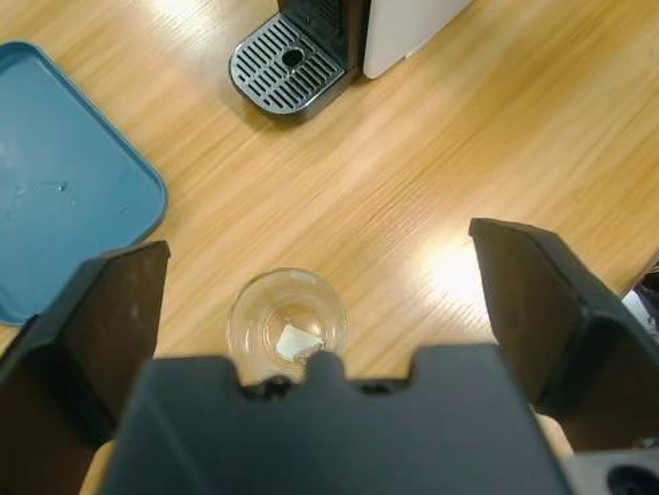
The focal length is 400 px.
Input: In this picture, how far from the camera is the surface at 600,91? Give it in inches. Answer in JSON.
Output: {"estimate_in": 14.4}
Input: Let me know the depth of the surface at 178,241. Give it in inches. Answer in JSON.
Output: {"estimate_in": 12.8}
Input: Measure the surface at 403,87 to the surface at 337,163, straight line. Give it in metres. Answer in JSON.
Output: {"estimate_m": 0.094}
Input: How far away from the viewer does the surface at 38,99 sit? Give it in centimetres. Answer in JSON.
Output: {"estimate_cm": 35.5}
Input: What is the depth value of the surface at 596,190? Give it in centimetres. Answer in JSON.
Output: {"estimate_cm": 34.0}
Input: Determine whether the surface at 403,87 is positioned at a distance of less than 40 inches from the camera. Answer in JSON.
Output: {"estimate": true}
